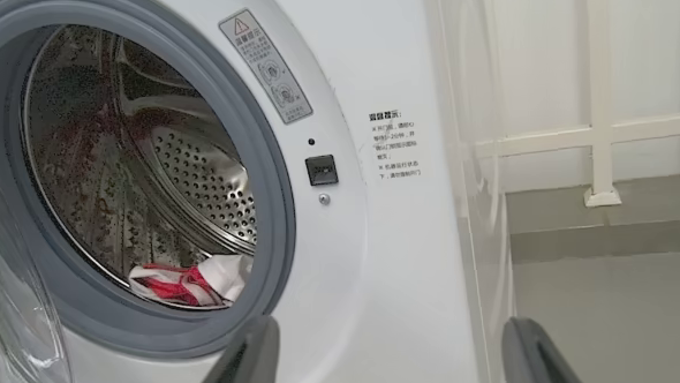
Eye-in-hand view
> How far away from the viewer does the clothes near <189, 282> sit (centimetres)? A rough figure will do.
About 62 centimetres.
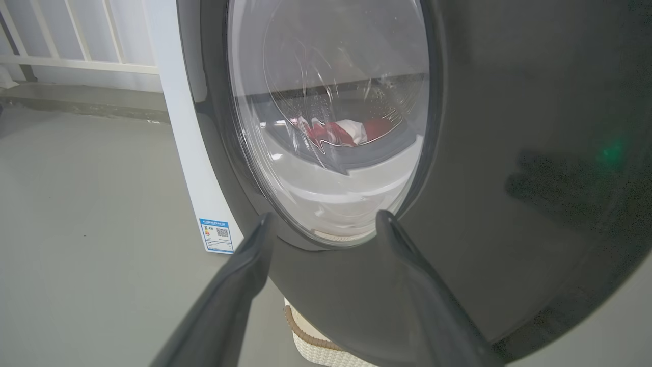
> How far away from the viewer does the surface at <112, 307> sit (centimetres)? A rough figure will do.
About 53 centimetres.
